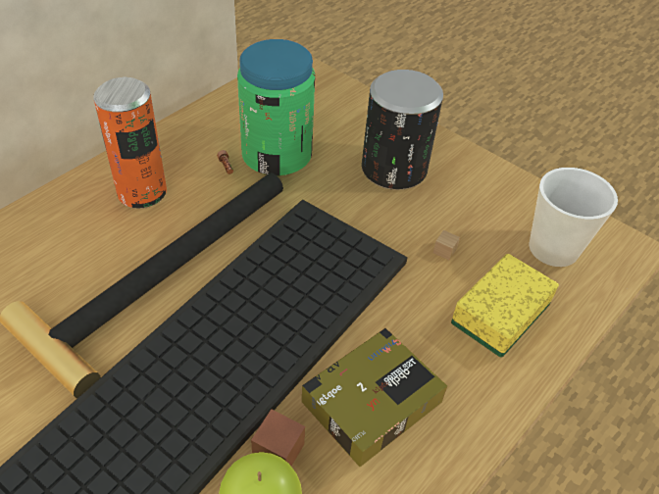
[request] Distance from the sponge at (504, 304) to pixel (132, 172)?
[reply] 14.9 inches.
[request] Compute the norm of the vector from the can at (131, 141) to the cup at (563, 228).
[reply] 16.3 inches.
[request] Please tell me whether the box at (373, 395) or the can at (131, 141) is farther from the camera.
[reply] The can.
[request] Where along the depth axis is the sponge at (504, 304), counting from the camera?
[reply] 24.4 inches.
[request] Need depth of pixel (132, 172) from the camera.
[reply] 26.7 inches.
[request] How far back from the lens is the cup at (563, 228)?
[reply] 25.6 inches.
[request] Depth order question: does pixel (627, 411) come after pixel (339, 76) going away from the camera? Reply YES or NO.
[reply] YES.
